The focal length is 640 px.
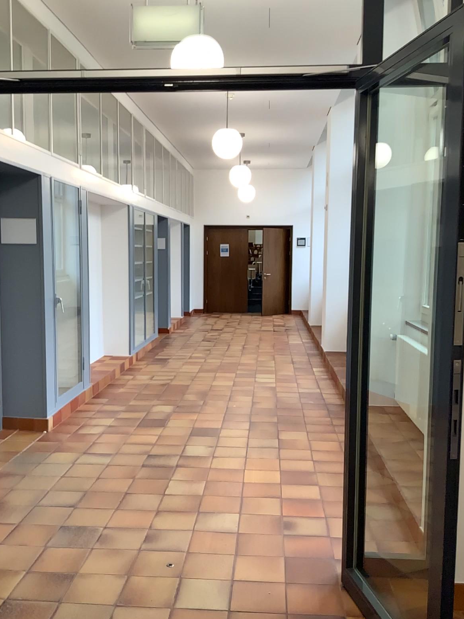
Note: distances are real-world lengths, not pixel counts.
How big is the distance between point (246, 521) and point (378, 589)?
99cm

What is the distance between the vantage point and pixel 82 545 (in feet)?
10.8

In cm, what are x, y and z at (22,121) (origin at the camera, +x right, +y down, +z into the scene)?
(-164, -148, 495)

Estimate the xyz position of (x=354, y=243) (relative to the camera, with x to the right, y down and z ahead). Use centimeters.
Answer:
(54, -29, 283)

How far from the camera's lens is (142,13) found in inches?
122

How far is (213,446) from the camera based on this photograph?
4885mm

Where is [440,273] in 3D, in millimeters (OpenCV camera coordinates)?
(650, -112, 1996)

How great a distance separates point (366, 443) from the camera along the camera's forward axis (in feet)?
14.5

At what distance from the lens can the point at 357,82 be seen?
2.62 meters

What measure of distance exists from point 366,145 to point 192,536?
219 cm

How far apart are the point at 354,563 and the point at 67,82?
258 centimetres

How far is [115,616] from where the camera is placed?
2.67 m

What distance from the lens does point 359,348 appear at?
2.87 meters

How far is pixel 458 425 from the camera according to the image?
83.5 inches

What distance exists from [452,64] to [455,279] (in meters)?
0.68

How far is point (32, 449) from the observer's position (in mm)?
4792

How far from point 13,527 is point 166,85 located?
8.11 ft

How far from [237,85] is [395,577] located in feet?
7.79
